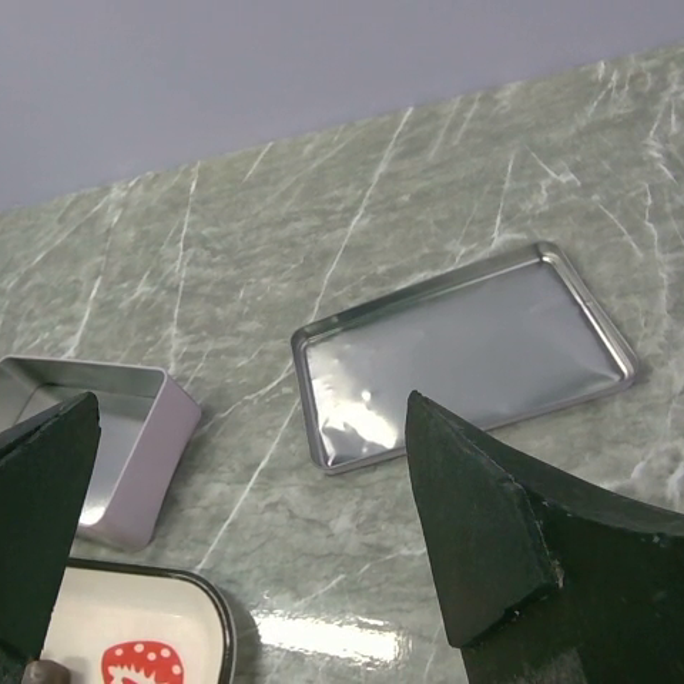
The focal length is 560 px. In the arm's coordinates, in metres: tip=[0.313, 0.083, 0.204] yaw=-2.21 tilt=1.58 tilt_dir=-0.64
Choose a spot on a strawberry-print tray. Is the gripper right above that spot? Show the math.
Strawberry-print tray: pixel (130, 623)
Spot straight below the gripper: (416, 599)
Error right in the picture ≈ -0.173 m
Error up in the picture ≈ 0.003 m
Picture right, in the arm's axes = (cos(yaw), sin(yaw)) = (cos(-2.21), sin(-2.21)) = (-0.597, -0.803)
Picture up, in the arm's axes = (-sin(yaw), cos(yaw)) = (0.803, -0.597)
Move = error right × picture right + error up × picture up = -0.173 × (-0.597, -0.803) + 0.003 × (0.803, -0.597) = (0.106, 0.137) m
Target = tip + move = (0.313, 0.083) + (0.106, 0.137) = (0.419, 0.220) m
Distance to move = √(0.106² + 0.137²) = 0.173 m
Lined up (within 0.02 m)? 0.173 ≥ 0.02, so no
